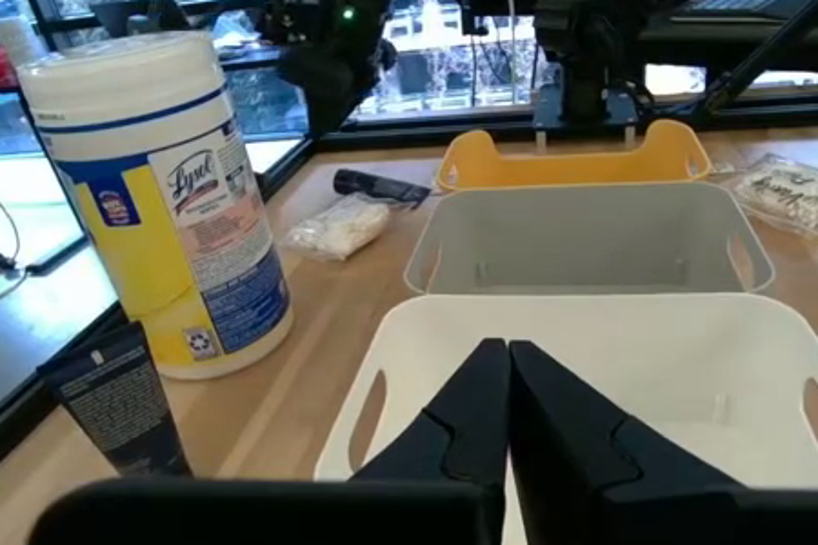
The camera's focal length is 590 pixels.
Prompt: The white tray at (704,362) would linger in the frame longest under a pan in which direction, right or left?
Options: right | left
Response: right

Prompt: For the longest reach from an image edge to the blue label at (248,302), should the arm enter from the right or left edge?
Options: left | right
Response: right

